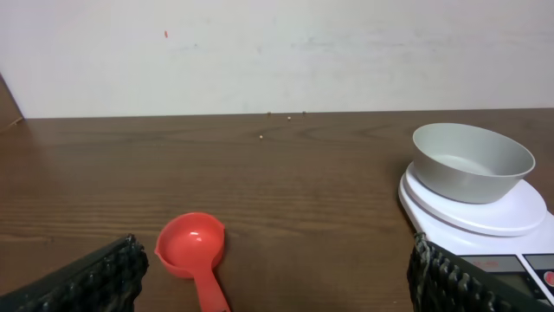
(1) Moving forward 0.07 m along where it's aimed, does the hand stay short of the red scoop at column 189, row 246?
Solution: Yep.
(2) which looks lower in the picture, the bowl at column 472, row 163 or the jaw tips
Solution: The jaw tips are lower in the picture.
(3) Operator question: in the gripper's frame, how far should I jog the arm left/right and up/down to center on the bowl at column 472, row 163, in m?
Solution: Move 0.246 m right and 0.093 m down.
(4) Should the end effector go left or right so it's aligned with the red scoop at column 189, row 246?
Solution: Confirmed: left.
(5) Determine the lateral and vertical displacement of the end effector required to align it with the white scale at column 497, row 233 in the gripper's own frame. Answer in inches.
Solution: Move 8.4 in right and 4.6 in down.
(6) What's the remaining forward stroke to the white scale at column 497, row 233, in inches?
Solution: 5.6 in from the fingertips.
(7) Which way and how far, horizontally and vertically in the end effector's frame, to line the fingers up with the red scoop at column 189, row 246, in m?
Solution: Move 0.093 m left and 0.138 m down.
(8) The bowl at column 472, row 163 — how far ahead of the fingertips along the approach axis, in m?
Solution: I'd say 0.247 m.
